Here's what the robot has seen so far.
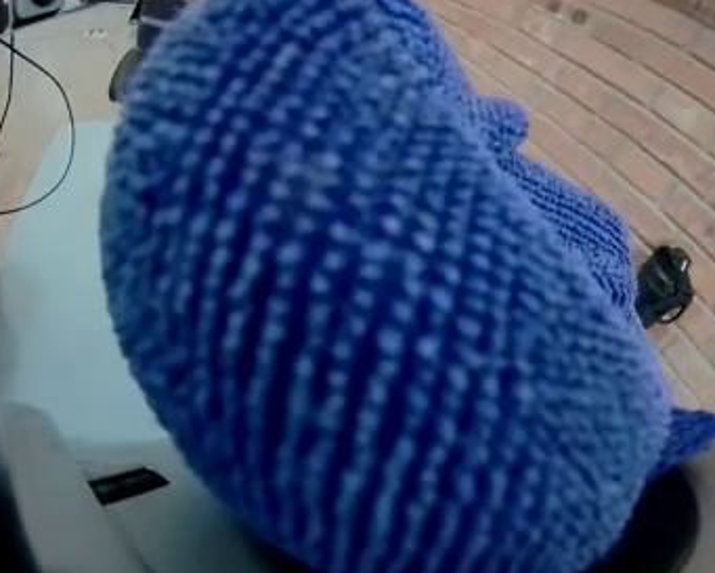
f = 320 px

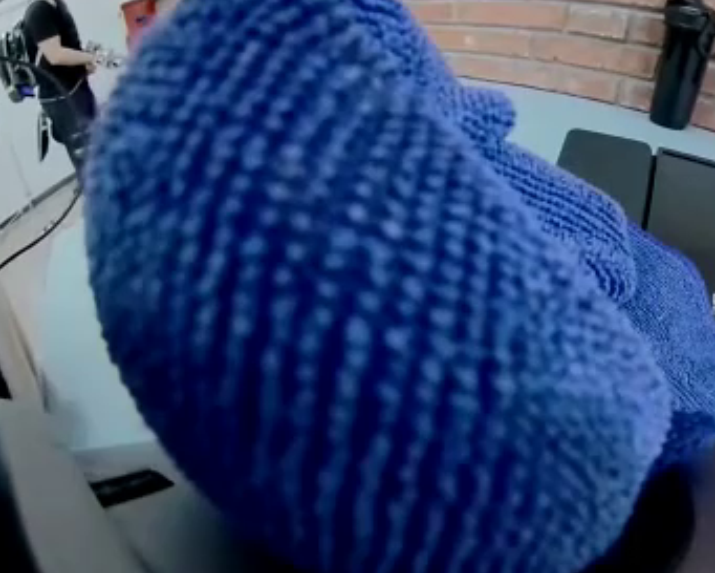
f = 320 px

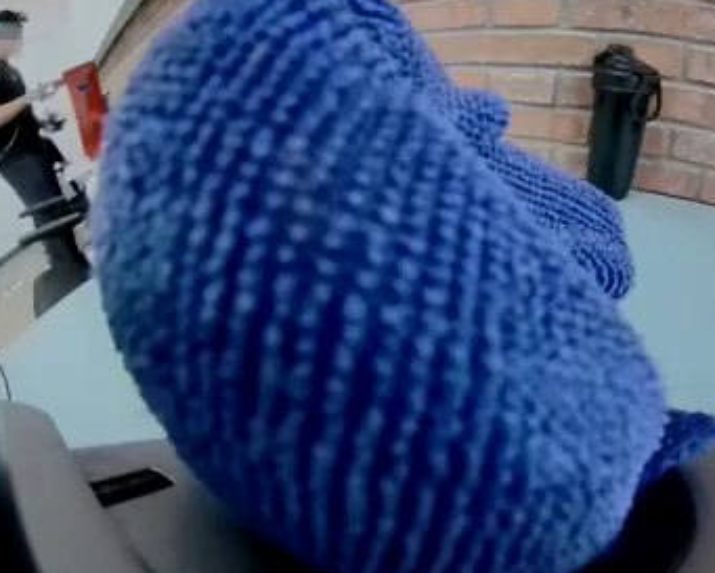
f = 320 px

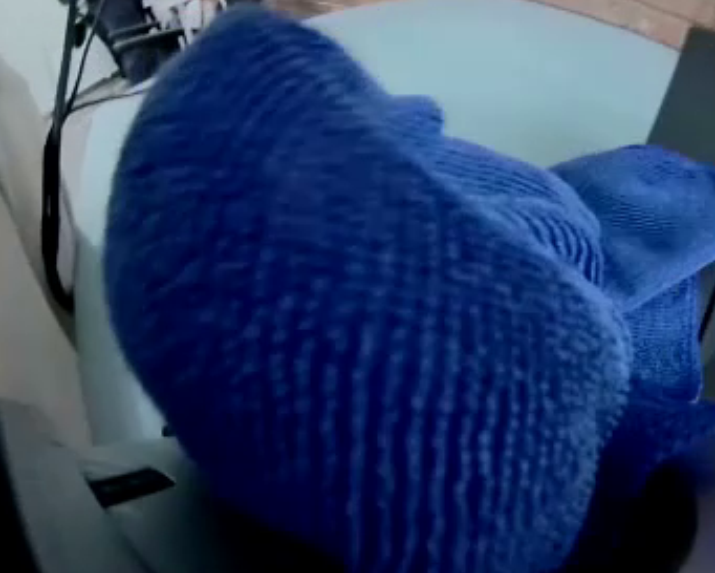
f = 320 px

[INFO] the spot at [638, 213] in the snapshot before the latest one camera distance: 0.306 m
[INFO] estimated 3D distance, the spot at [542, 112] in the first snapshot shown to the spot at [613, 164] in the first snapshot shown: 0.193 m
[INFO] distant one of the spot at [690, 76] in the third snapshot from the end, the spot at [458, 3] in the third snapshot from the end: The spot at [458, 3] in the third snapshot from the end
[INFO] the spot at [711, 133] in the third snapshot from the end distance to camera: 0.254 m
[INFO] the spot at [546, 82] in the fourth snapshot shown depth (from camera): 0.250 m
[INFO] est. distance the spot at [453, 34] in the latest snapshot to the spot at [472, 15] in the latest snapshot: 0.125 m
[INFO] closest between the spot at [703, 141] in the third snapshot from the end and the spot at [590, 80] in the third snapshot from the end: The spot at [703, 141] in the third snapshot from the end
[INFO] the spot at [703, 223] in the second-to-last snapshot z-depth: 0.250 m
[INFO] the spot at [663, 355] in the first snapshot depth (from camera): 0.372 m
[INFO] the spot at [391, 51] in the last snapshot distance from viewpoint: 0.366 m
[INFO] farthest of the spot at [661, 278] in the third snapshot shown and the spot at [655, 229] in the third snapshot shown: The spot at [655, 229] in the third snapshot shown
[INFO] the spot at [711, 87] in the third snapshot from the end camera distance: 0.219 m
